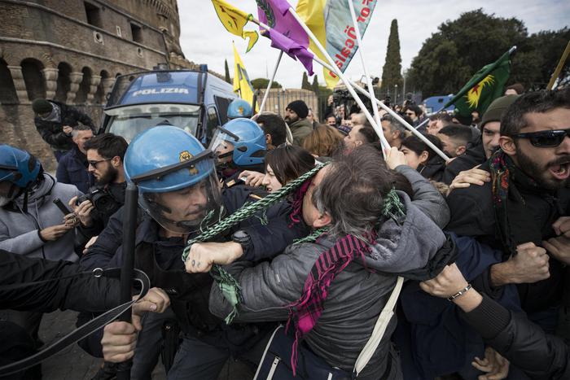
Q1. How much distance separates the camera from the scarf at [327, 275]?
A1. Roughly 833 millimetres

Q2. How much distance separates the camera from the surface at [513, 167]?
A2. Roughly 1110 millimetres

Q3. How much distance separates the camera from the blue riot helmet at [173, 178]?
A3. Roughly 910 millimetres

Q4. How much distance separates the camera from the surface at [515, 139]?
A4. Roughly 1100 millimetres

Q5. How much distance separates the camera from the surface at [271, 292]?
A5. Roughly 866 millimetres

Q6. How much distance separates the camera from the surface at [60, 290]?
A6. Roughly 1063 millimetres

